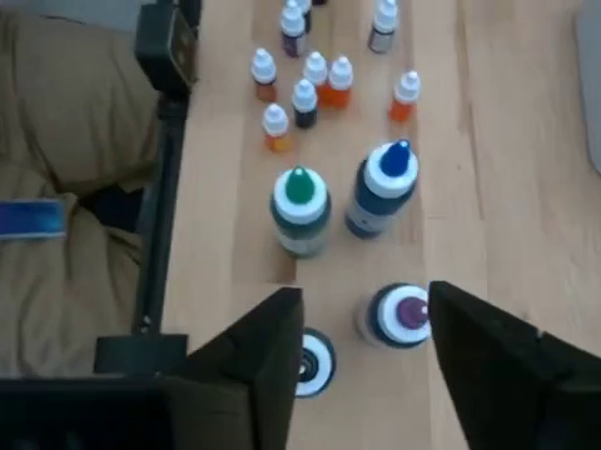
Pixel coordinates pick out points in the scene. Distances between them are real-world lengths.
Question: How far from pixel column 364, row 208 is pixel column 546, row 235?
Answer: 15.7 cm

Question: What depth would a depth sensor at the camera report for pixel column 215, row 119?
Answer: 32.9 cm

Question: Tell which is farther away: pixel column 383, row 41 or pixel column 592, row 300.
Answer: pixel column 383, row 41

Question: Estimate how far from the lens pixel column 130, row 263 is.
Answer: 51.7 cm

